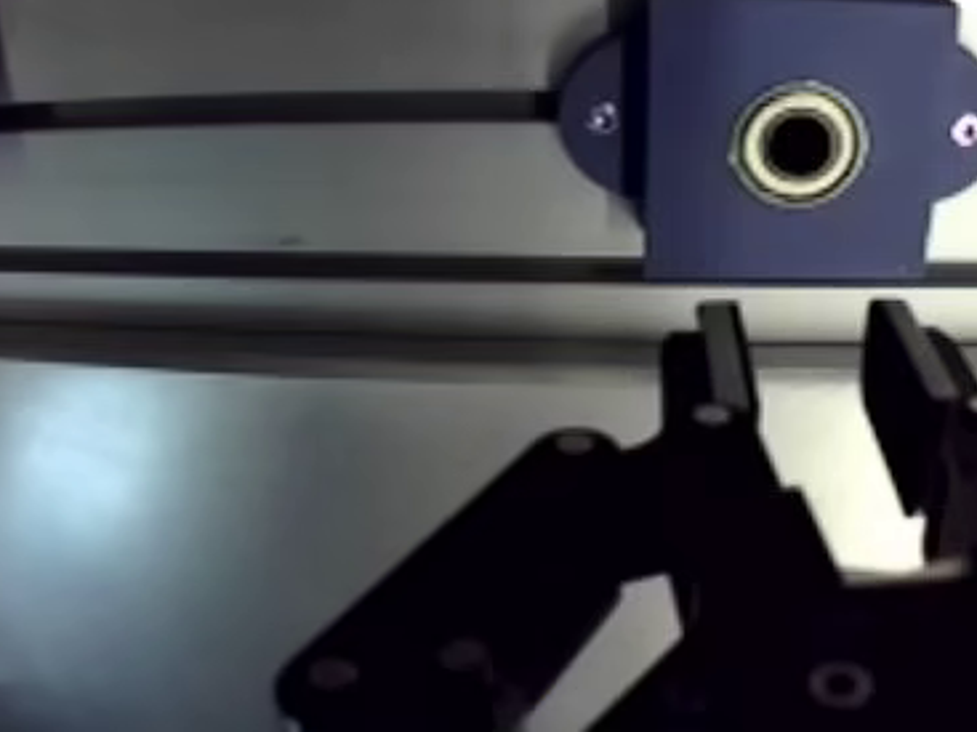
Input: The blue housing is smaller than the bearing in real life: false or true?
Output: false
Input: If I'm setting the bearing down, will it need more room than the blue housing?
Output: no
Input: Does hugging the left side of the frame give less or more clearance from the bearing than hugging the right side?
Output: more
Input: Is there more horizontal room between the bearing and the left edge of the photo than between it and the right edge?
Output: yes
